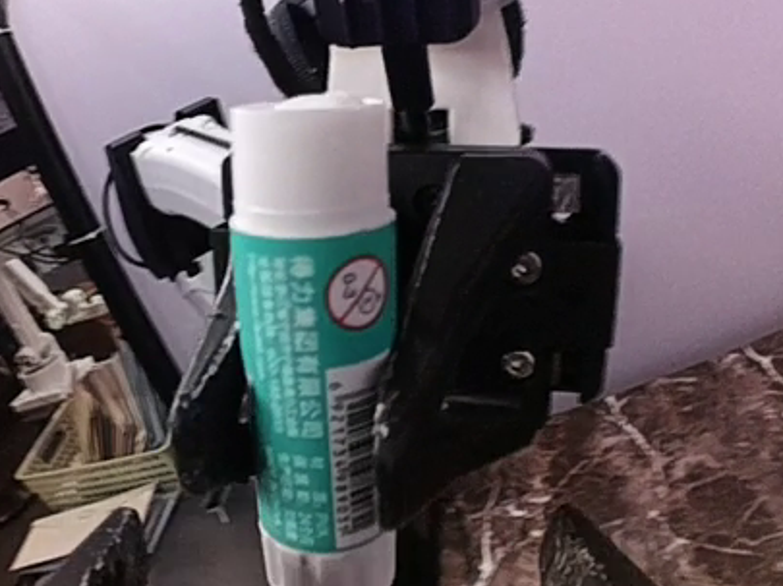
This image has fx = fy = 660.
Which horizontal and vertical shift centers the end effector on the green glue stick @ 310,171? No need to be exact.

Left: 0 inches / up: 2 inches

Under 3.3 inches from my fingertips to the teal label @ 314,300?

Yes

